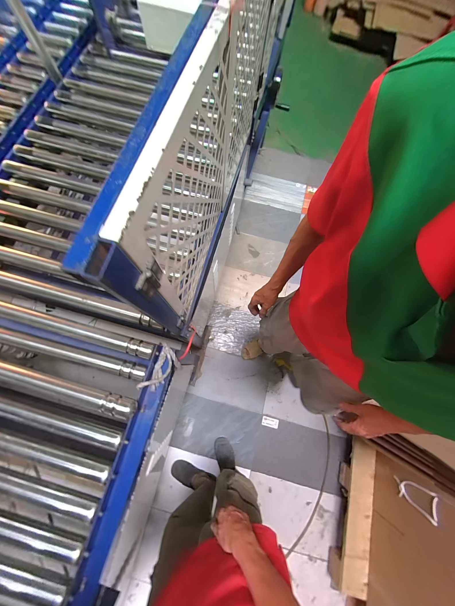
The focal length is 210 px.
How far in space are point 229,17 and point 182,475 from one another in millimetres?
1578

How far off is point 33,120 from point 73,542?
1351mm

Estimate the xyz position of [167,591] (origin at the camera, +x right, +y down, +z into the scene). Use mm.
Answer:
(-134, 650, 477)

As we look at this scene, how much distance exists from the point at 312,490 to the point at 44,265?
1.645 m

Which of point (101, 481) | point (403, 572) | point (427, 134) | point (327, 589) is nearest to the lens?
point (427, 134)

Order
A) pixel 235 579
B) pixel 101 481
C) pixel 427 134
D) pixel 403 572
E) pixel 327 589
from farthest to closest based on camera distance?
pixel 327 589 → pixel 403 572 → pixel 101 481 → pixel 235 579 → pixel 427 134

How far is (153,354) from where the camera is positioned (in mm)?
623

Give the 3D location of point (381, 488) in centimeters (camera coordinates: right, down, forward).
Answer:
(75.3, 90.8, 103.8)

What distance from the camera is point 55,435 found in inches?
21.70

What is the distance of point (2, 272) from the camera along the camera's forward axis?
66.8 cm

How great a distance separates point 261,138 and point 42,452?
2.269m

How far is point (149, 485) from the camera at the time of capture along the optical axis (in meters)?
1.139

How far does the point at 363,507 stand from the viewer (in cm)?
107.3

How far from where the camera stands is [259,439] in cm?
123.9

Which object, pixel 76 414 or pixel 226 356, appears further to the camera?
pixel 226 356

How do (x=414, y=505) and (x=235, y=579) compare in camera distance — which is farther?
(x=414, y=505)

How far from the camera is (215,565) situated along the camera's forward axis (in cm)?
47.5

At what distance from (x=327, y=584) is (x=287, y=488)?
0.444 metres

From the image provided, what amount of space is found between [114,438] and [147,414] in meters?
0.090

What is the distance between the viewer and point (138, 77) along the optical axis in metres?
0.909

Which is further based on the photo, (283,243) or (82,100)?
(283,243)

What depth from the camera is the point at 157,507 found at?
1.120 metres

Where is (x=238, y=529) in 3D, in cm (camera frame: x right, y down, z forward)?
(2.7, 54.0, 50.5)
